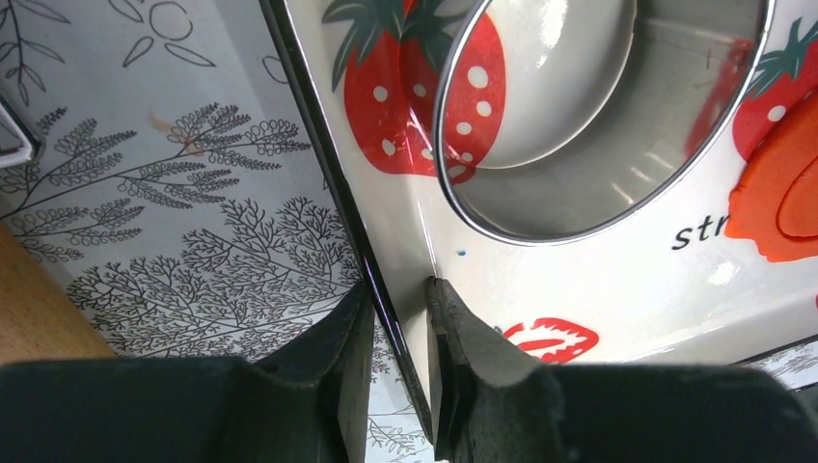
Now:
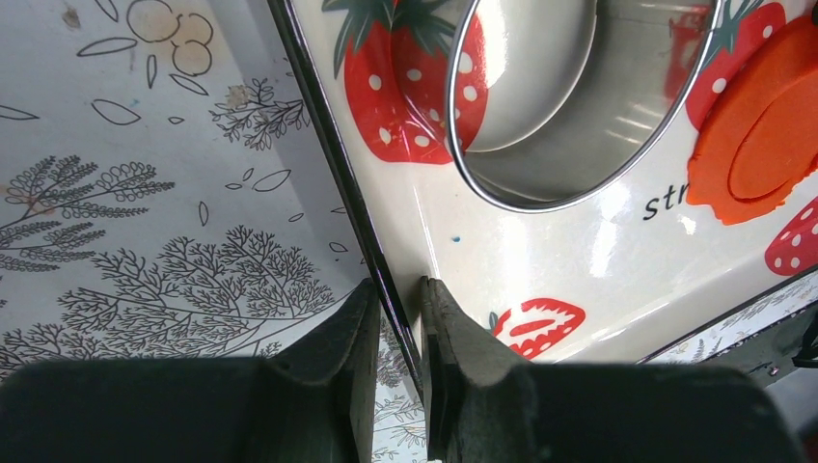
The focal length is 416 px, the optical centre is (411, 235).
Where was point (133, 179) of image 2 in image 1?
[277, 136]
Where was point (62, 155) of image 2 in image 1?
[224, 104]
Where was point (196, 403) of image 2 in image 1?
on the gripper
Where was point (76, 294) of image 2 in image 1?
[199, 234]
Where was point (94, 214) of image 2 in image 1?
[234, 163]
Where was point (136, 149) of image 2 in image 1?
[287, 108]
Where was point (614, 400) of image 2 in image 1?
on the gripper
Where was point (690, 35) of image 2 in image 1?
moved
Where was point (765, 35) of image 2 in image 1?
out of view
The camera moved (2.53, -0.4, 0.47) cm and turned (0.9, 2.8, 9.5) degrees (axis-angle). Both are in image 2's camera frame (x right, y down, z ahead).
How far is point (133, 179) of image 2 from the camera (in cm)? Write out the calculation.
Match in image 1: (277, 136)
Lens distortion: small
With the camera's turn undone = (277, 136) rotated by (-0.9, -2.8, -9.5) degrees = (240, 167)
Shift in x = 240 − 133 = 107 px
Pixels from centre = 240 − 411 = -171 px
Depth = (focal length × move right − pixels from centre × move ahead) / shift = (416 × 2.53 − (-171) × 0.47) / 107 = (1052.48 − (-80.37)) / 107 = 1132.85 / 107 = 10.6 cm
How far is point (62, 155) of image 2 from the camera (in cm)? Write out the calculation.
Match in image 1: (224, 104)
Lens distortion: small
With the camera's turn undone = (224, 104) rotated by (-0.9, -2.8, -9.5) degrees = (181, 143)
Shift in x = 181 − 62 = 119 px
Pixels from centre = 181 − 411 = -230 px
Depth = (focal length × move right − pixels from centre × move ahead) / shift = (416 × 2.53 − (-230) × 0.47) / 119 = (1052.48 − (-108.1)) / 119 = 1160.58 / 119 = 9.8 cm
